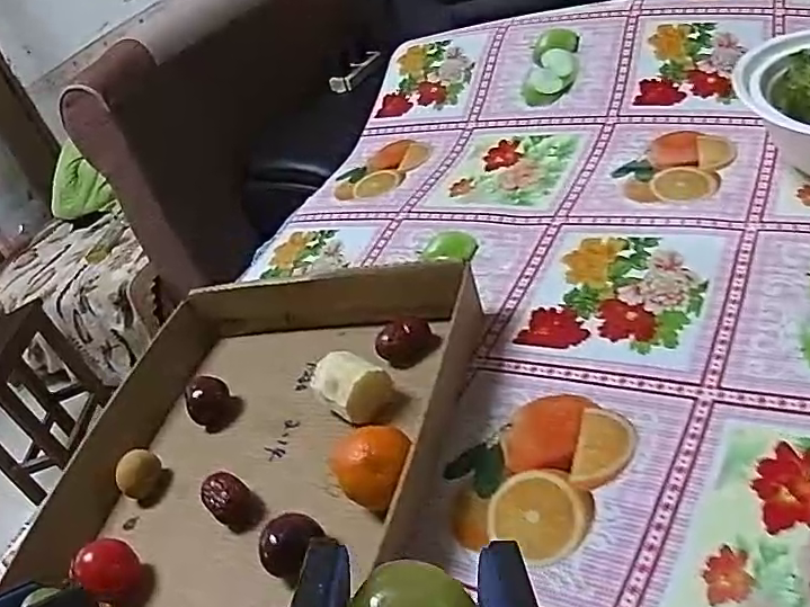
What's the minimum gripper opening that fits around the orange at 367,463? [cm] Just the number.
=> 3.2
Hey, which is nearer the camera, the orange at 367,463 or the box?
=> orange
